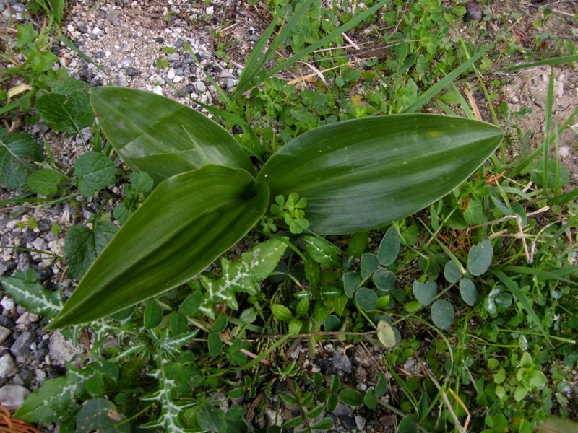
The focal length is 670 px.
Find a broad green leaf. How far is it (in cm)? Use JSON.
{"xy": [378, 168], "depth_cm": 44.9}
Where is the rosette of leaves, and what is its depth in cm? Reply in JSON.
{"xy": [240, 199], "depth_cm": 46.0}
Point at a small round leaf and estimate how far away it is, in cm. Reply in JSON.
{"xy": [480, 257], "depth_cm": 48.6}
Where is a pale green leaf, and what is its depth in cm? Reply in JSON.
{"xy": [171, 241], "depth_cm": 41.3}
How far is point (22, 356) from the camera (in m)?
0.453
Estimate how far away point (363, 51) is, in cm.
57.2
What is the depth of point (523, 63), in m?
0.579
